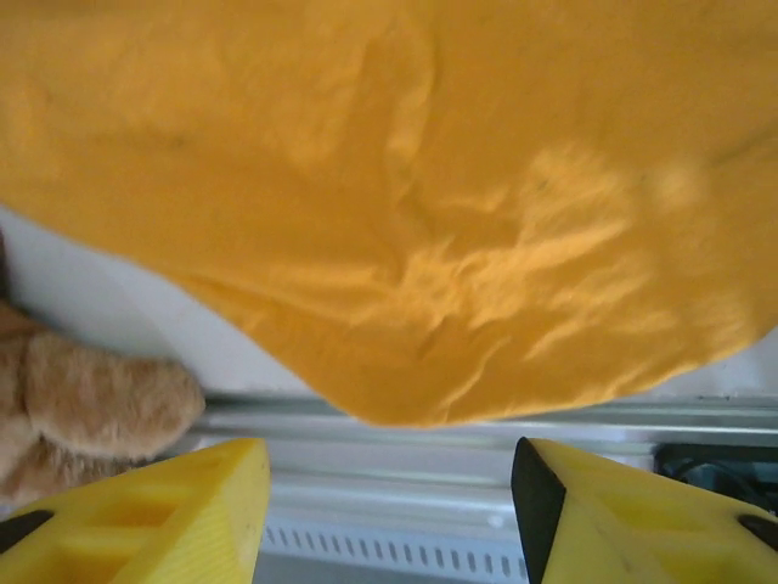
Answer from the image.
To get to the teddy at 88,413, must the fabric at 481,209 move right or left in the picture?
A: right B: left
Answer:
B
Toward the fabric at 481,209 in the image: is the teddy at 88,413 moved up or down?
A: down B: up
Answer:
B
